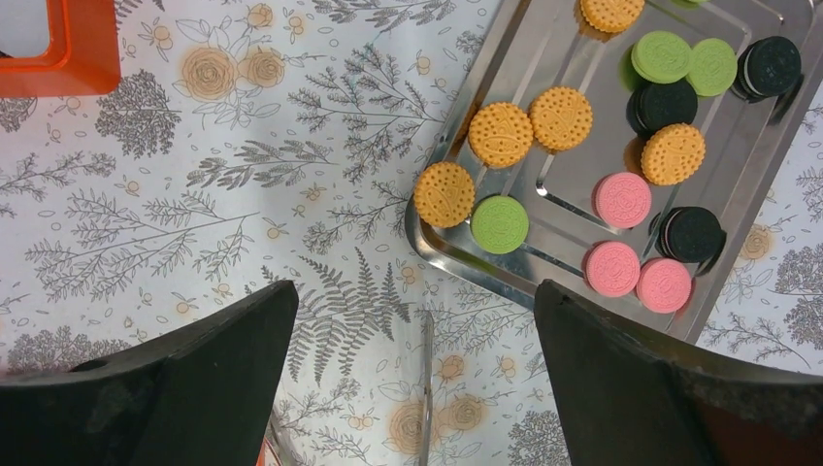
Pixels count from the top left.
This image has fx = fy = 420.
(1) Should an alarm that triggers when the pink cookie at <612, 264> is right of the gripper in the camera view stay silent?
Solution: no
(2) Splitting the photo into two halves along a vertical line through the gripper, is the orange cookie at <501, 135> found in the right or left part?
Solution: right
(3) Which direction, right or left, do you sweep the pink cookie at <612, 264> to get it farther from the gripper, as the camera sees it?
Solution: right
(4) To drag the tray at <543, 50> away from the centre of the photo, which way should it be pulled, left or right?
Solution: right
